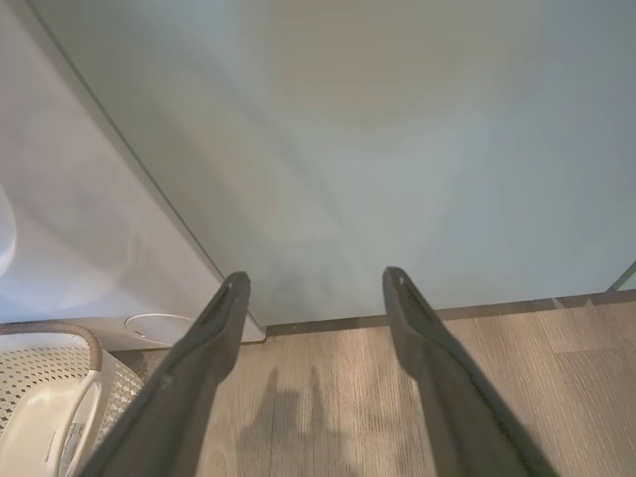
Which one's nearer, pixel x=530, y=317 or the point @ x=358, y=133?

The point @ x=358, y=133.

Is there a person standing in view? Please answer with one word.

No

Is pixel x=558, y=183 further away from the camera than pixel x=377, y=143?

Yes.

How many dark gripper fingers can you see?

Two fingers

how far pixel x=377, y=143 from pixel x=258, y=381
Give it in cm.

38.4 cm.

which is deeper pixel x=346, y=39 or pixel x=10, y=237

Pixel x=10, y=237.

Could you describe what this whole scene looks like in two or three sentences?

A large, smooth, pale blue-grey panel fills most of the view above a wood-look floor. On the left are part of a white appliance-like object and a light basket with small holes. Two dark gripper fingers reach in from the bottom.

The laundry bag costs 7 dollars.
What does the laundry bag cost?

The laundry bag costs 7 dollars.

